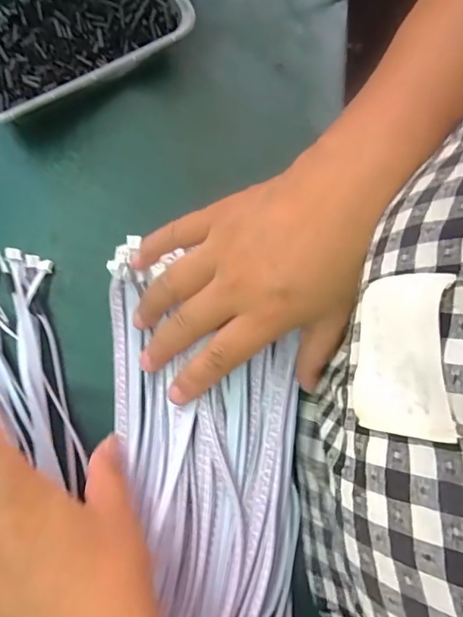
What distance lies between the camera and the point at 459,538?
15.1 centimetres

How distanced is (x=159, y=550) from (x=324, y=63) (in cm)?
34.1

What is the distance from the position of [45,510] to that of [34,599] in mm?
34

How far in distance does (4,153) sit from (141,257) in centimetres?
15.3

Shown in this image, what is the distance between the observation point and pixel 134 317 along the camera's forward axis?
11.09 inches

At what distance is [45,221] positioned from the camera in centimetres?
31.3

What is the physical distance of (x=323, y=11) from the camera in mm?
352

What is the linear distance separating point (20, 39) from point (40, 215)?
0.128 m

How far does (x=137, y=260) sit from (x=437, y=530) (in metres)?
0.195

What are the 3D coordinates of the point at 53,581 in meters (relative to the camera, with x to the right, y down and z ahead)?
(-0.076, 0.116, 0.197)

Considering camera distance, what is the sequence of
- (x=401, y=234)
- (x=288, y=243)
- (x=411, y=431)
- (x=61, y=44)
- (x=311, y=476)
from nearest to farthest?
1. (x=411, y=431)
2. (x=401, y=234)
3. (x=288, y=243)
4. (x=311, y=476)
5. (x=61, y=44)

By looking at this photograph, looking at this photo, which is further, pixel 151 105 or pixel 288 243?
pixel 151 105

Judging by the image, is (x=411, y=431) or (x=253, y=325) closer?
(x=411, y=431)

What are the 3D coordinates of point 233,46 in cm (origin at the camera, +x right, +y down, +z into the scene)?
(0.1, -20.4, 34.4)

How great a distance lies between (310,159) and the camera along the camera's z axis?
240 mm

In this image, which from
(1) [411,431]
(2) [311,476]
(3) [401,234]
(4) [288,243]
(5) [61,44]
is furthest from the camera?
(5) [61,44]

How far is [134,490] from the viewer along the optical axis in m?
0.270

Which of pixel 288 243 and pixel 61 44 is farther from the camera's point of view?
pixel 61 44

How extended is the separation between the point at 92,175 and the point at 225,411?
0.626 ft

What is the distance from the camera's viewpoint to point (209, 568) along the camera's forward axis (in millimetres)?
260

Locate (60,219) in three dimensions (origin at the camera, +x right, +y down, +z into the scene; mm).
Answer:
(-123, -64, 313)

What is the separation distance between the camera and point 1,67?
0.291m

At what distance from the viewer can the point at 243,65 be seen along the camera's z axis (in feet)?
1.122
